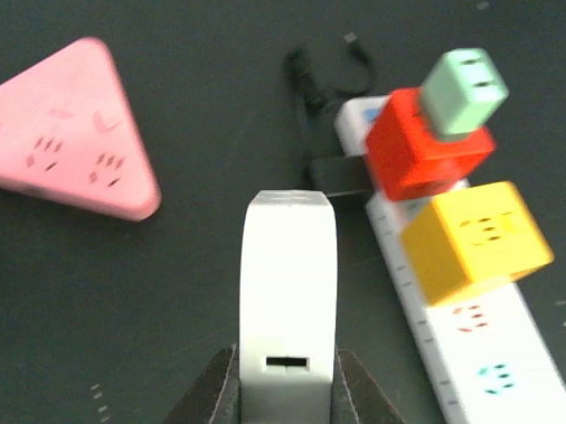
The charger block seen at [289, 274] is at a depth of 7.4 cm.
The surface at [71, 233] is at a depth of 30.4 cm.
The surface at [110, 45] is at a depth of 38.9 cm.
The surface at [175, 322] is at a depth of 29.1 cm.
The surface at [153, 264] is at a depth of 30.6 cm.
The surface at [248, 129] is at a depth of 37.7 cm.
